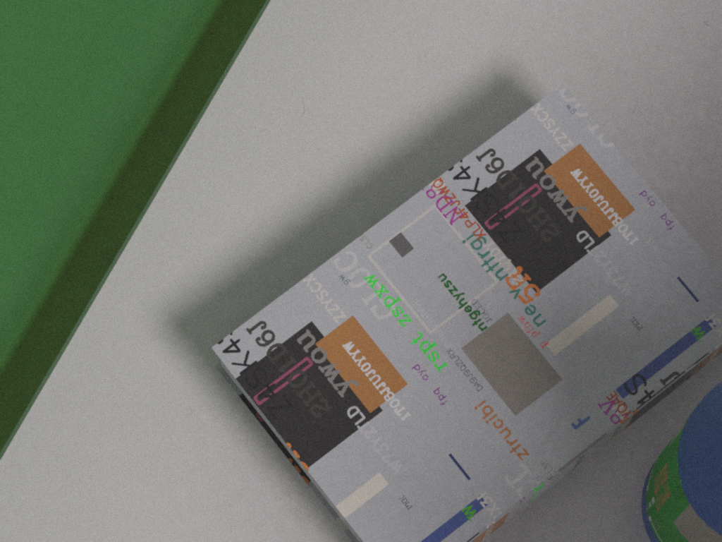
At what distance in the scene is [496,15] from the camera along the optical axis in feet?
3.227

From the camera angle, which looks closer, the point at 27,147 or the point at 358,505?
the point at 27,147

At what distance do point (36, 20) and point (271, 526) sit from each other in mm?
242

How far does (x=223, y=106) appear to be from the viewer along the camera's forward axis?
3.190ft

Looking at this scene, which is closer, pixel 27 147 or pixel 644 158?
pixel 27 147

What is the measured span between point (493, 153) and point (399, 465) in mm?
128

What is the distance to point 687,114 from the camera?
974mm

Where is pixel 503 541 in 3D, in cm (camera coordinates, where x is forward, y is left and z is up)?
(93.0, -5.5, -10.4)

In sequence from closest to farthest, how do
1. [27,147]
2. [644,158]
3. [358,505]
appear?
1. [27,147]
2. [358,505]
3. [644,158]

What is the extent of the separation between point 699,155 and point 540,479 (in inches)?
6.21

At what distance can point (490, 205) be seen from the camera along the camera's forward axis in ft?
3.045

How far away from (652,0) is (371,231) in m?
0.162

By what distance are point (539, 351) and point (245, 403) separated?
11.8cm

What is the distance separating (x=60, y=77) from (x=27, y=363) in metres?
0.203

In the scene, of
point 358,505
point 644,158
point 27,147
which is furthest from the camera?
point 644,158

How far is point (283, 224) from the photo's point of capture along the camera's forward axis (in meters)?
0.960

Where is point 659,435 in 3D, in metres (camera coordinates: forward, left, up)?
(0.941, -0.117, -0.064)

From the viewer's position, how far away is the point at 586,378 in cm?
91.2

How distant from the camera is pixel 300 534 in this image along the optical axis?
93.0 cm

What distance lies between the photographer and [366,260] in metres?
0.922

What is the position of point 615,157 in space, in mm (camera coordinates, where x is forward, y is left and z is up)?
(934, -98, 44)

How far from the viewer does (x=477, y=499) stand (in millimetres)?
900
